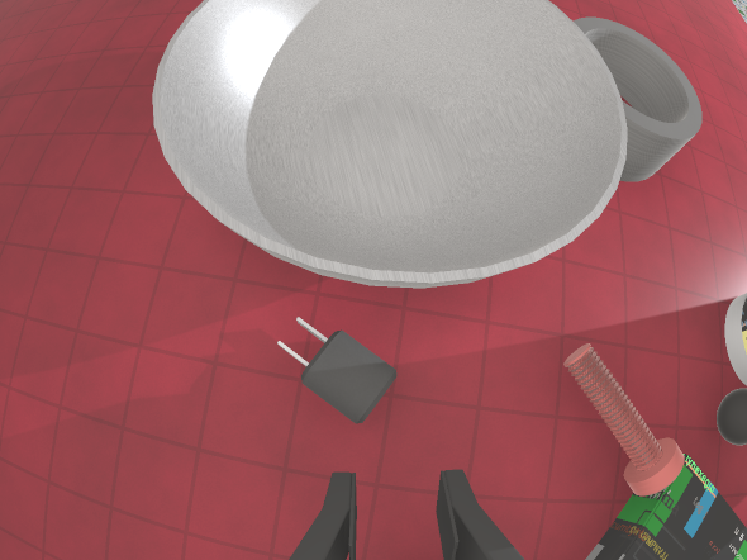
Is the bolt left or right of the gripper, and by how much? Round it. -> 4 inches right.
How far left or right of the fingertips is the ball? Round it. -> 7 inches right.
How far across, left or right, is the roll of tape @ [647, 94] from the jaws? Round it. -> 7 inches right.
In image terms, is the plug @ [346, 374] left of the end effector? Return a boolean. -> True
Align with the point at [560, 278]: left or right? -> Right.
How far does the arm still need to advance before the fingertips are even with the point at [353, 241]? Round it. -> Approx. 3 inches.
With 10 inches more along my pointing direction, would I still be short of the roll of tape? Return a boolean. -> False
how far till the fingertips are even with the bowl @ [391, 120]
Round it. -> Approx. 5 inches.
